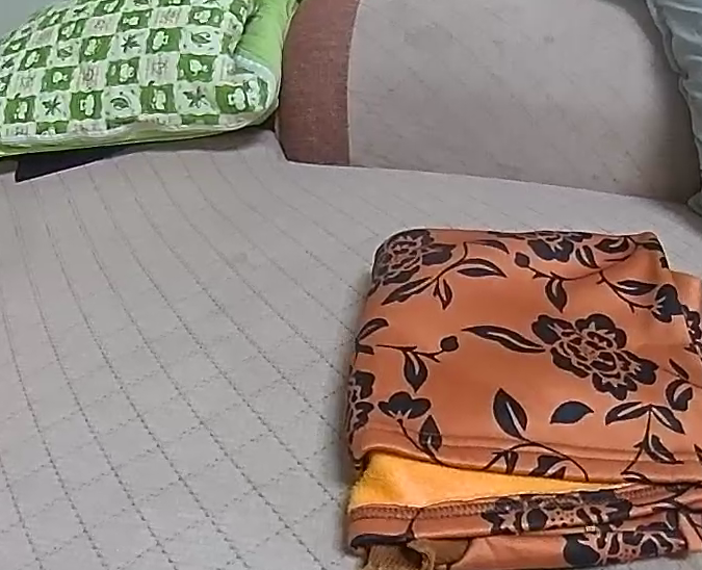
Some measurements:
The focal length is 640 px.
**Question:** Identify whichever of the orange floral garment seen at 540,404 and the quilted sofa seat seen at 30,414 lies farther from the camera.
**Answer:** the quilted sofa seat

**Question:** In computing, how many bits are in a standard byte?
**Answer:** Eight bits

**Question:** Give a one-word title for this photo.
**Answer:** Laundry

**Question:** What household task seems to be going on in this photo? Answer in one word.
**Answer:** Folding

**Question:** Which one is more distant from the lens: the surface at 295,386 or the surface at 438,486?
**Answer:** the surface at 295,386

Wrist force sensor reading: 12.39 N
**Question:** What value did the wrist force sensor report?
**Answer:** 12.39 N

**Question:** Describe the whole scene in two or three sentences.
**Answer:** A folded orange cloth item with a black flower pattern and a yellow lining lies on a light grey quilted sofa. A green and white patterned pillow rests at the upper left, and part of a grey-blue item shows at the right edge. The sofa's backrest is pale with a reddish-brown section.

**Question:** Work out how far the surface at 465,248 is from the camera's viewpoint.
**Answer:** 49.9 cm

